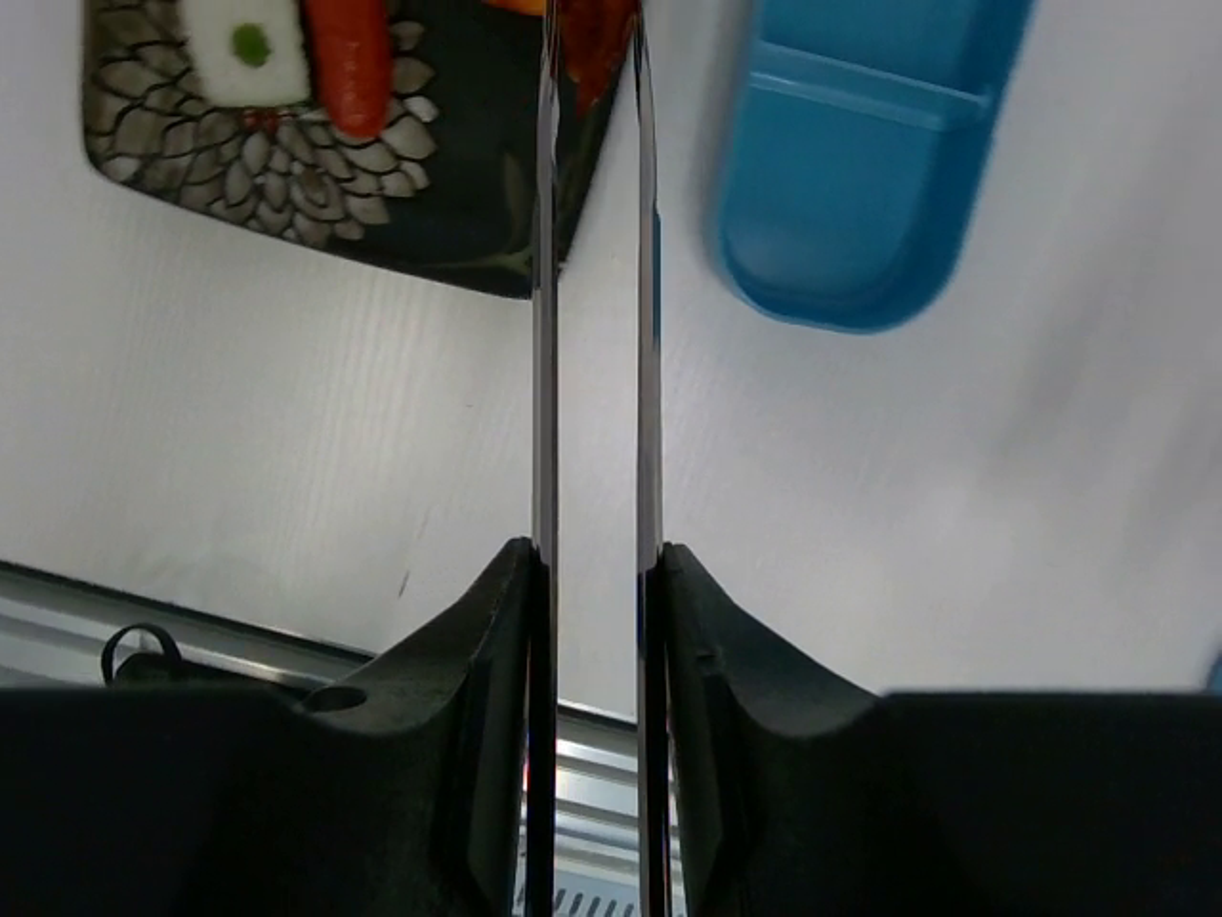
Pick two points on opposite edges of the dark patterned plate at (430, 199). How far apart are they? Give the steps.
Real size ≈ 16.9 cm
Opposite edges: (84, 131), (534, 149)
Size in the image = sqrt((534 - 84)^2 + (149 - 131)^2) = 450 px
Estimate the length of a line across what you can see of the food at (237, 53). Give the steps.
Real size ≈ 4.0 cm
Opposite edges: (191, 53), (304, 53)
Size in the image = 304 - 191 = 113 px
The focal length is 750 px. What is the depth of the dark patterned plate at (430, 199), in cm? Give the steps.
Depth = focal length * real size / size in the image = 750 * 16.9 / 450 = 28.2 cm
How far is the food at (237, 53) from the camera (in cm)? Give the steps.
Depth = focal length * real size / size in the image = 750 * 4.0 / 113 = 26.5 cm
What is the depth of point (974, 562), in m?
0.387
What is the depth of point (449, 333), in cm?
33.6
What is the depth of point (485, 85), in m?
0.297
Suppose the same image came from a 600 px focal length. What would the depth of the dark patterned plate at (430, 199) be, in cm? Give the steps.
Depth = focal length * real size / size in the image = 600 * 16.9 / 450 = 22.5 cm
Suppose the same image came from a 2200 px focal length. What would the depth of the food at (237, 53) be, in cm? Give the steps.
Depth = focal length * real size / size in the image = 2200 * 4.0 / 113 = 77.9 cm
